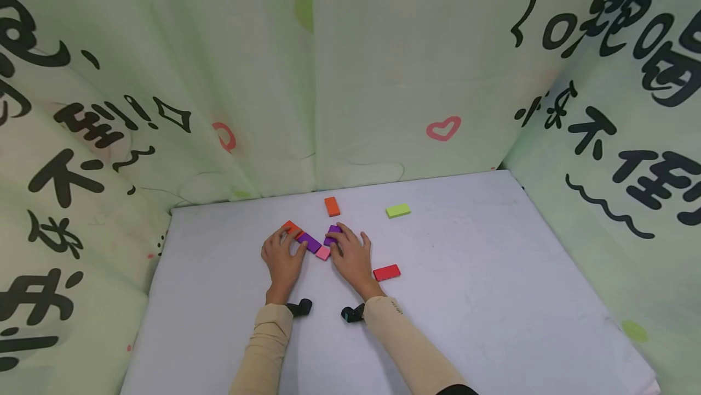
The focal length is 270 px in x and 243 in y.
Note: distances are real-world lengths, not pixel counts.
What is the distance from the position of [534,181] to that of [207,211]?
0.89 meters

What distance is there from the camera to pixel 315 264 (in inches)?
25.39

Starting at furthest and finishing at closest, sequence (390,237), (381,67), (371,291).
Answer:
(390,237)
(371,291)
(381,67)

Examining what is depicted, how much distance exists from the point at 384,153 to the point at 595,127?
0.42 metres

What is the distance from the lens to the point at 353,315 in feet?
1.77

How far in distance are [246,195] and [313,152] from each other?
9.74 inches

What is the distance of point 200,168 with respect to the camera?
2.123ft

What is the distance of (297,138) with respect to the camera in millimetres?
609

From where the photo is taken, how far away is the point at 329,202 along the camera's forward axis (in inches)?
29.27

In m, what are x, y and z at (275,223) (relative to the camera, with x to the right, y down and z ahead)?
(-0.175, 0.078, 0.708)

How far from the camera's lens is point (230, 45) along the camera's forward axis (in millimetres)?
431

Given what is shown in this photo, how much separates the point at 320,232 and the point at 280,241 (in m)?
0.10

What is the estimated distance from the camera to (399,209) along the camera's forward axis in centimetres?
71.4

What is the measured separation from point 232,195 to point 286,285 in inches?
13.01

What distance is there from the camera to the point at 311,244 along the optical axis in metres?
0.67

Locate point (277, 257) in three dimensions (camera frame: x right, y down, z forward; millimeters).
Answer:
(-144, 152, 603)

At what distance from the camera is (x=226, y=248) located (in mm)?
668

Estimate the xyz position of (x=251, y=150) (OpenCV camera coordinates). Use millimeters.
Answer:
(-208, -120, 622)

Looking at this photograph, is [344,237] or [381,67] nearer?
[381,67]

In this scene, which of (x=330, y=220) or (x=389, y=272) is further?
(x=330, y=220)

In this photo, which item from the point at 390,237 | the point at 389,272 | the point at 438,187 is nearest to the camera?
the point at 389,272

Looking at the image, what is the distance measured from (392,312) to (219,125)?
54.1cm

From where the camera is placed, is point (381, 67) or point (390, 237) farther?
point (390, 237)
